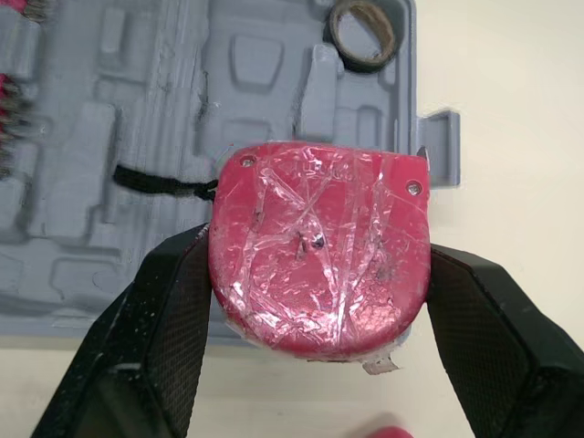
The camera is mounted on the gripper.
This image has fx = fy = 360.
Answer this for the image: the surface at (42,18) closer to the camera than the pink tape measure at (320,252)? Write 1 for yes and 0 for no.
0
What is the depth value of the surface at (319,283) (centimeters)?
8.6
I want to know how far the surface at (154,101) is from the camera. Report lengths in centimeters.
16.1
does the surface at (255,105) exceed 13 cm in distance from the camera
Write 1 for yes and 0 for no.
1
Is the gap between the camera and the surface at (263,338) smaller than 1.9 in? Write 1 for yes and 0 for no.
0
